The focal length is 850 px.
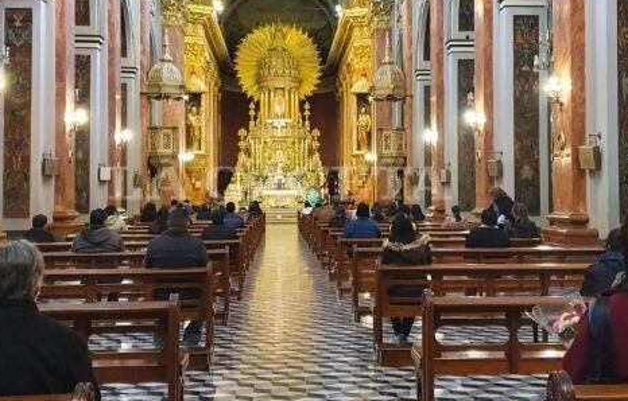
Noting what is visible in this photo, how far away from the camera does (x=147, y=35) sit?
2134 centimetres

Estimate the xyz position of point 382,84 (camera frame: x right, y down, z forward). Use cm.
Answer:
(171, -294, 2137)

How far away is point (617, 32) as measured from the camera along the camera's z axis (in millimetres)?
9460

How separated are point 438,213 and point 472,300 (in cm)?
1207

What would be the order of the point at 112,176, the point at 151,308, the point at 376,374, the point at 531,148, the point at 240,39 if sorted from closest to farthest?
the point at 151,308
the point at 376,374
the point at 531,148
the point at 112,176
the point at 240,39

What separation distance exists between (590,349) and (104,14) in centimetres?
1441

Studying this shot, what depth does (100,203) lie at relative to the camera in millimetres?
15312

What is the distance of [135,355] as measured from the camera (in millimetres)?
4531

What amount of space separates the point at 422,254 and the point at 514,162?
6.36 metres

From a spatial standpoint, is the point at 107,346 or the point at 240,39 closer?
the point at 107,346

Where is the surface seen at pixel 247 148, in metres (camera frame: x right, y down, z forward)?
(-3.00, -2.34, 38.00)

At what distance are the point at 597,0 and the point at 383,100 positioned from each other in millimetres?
13089

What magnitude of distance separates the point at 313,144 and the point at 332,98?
25.3ft

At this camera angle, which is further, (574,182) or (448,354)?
(574,182)

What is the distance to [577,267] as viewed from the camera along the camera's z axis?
6.86 metres

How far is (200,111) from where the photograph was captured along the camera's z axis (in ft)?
109

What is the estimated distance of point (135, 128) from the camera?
1939 cm

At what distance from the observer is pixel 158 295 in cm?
682

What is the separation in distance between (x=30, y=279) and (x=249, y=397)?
3.19 m

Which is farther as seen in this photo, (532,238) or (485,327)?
(532,238)

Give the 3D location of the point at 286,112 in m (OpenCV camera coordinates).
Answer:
(-1.27, -4.05, 38.78)

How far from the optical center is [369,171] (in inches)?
1153

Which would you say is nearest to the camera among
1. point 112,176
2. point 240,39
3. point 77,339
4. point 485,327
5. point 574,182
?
point 77,339
